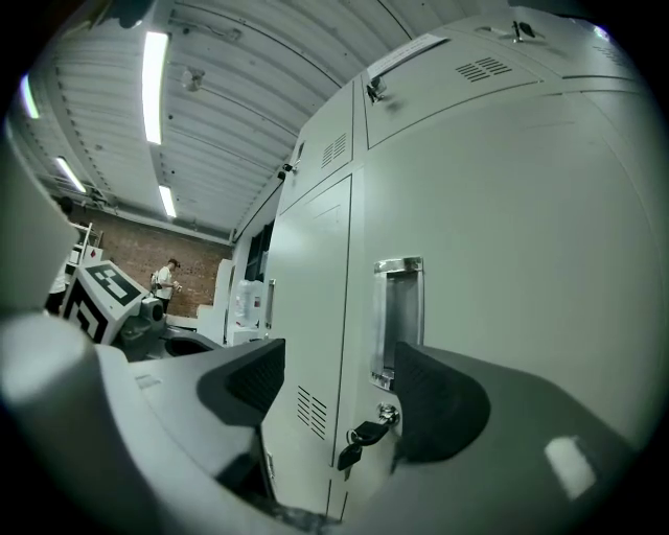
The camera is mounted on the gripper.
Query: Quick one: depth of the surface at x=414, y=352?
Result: I'd say 7.8 centimetres.
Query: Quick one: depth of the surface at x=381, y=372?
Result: I'd say 12.2 centimetres.
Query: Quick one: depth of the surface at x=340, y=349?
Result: I'd say 16.3 centimetres.
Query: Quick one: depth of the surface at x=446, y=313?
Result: I'd say 9.9 centimetres.
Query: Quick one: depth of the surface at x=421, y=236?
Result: I'd say 12.5 centimetres.
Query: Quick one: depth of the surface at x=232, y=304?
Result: I'd say 315.2 centimetres.
